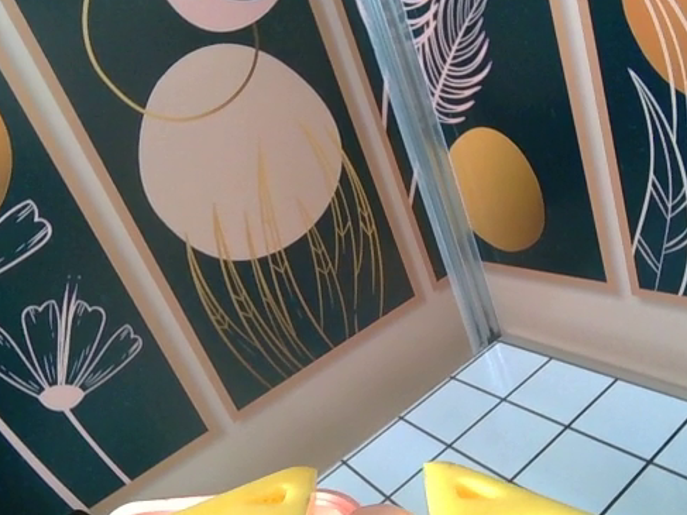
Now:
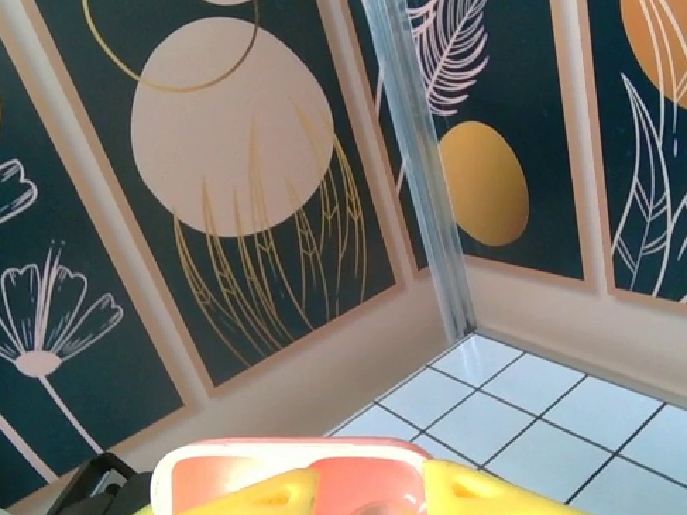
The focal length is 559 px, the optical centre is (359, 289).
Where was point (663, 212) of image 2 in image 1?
[683, 208]
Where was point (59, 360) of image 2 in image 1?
[83, 393]
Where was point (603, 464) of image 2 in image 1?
[636, 474]
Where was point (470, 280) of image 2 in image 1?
[491, 287]
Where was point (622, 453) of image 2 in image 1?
[657, 461]
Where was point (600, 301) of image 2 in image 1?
[624, 302]
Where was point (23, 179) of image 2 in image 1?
[37, 218]
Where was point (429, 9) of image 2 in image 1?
[429, 18]
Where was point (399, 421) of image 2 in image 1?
[425, 436]
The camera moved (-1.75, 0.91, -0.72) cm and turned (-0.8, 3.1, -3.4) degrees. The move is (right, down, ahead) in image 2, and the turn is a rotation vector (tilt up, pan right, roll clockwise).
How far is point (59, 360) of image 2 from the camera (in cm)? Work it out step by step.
Same point in image 1: (83, 393)
Lens distortion: small
With the camera's turn undone = (83, 393) rotated by (0.8, -3.1, 3.4) degrees = (39, 370)
Disparity in x = 39 − 59 = -20 px
Pixels from centre = 39 − 359 = -320 px
Depth = (focal length × move right − pixels from centre × move ahead) ÷ disparity = (559 × (-1.75) − (-320) × (-0.72)) ÷ (-20) = (-978.25 − 230.4) ÷ (-20) = -1208.65 ÷ (-20) = 60.4 cm
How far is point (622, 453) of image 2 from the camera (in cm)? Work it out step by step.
Same point in image 1: (657, 461)
Lens distortion: small
With the camera's turn undone = (657, 461) rotated by (0.8, -3.1, 3.4) degrees = (608, 464)
Disparity in x = 608 − 622 = -14 px
Pixels from centre = 608 − 359 = 249 px
Depth = (focal length × move right − pixels from centre × move ahead) ÷ disparity = (559 × (-1.75) − 249 × (-0.72)) ÷ (-14) = (-978.25 − (-179.28)) ÷ (-14) = -798.97 ÷ (-14) = 57.1 cm
